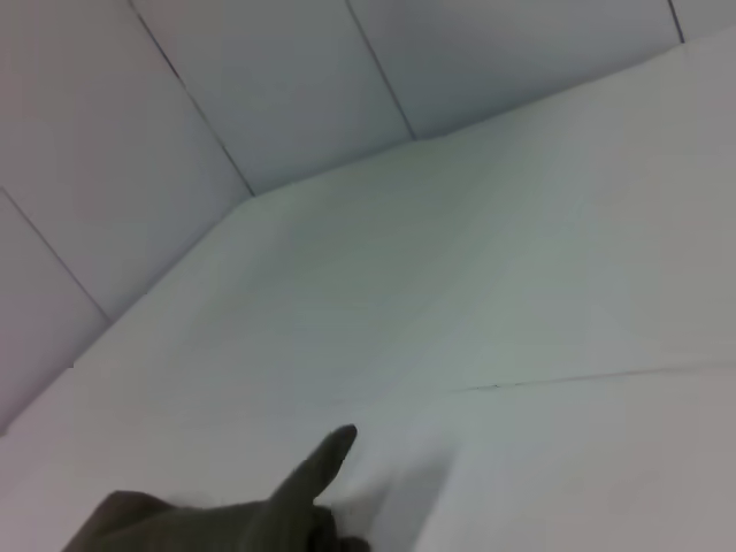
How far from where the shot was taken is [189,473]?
1.889 ft

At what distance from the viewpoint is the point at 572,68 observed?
907mm

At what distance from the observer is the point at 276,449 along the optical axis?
542mm

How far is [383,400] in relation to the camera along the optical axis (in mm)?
526

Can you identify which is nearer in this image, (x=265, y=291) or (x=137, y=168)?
(x=265, y=291)

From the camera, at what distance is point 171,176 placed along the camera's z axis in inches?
46.65

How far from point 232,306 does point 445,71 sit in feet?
1.456

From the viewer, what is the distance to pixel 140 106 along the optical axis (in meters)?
1.152

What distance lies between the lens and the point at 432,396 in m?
0.499

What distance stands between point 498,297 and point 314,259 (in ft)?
1.111

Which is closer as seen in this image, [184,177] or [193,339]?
[193,339]

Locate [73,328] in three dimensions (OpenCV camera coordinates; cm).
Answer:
(-43.8, 7.2, 102.2)

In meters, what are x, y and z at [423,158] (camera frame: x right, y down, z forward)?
(0.070, -0.171, 0.985)

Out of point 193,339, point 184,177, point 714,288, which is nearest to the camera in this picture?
point 714,288

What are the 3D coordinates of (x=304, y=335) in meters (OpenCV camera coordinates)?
(-0.070, 0.056, 0.689)

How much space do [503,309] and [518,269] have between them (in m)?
0.057

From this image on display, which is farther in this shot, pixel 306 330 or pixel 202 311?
pixel 202 311

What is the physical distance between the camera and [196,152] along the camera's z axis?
122.9cm

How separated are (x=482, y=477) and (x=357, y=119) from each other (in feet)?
2.580

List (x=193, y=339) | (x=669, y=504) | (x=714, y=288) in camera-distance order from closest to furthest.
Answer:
(x=669, y=504) → (x=714, y=288) → (x=193, y=339)

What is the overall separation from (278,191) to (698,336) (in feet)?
2.995

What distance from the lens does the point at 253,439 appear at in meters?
0.571

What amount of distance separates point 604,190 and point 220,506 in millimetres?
425
